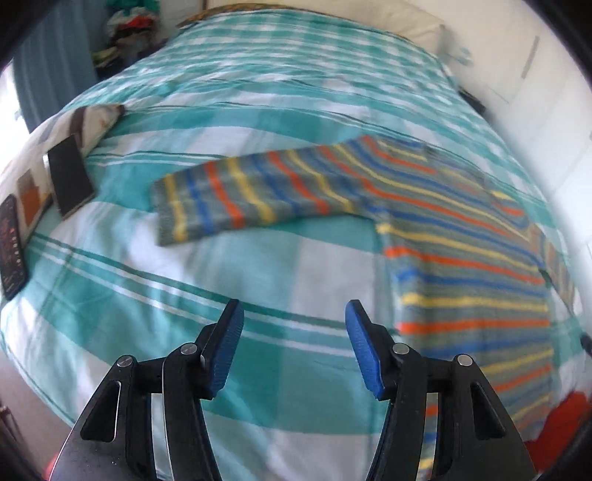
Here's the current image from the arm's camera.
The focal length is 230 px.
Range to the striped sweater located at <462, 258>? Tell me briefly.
It's roughly 220 mm from the lens.
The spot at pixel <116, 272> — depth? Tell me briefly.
Approximately 183 mm.
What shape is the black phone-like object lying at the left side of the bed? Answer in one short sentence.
It is a flat rectangle.
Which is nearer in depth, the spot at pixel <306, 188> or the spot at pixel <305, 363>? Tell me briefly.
Should be the spot at pixel <305, 363>.
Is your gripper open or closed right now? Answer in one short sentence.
My gripper is open.
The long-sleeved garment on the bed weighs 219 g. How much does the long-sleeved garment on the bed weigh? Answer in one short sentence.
It weighs 219 g.
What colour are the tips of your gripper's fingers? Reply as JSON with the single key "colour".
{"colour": "blue"}
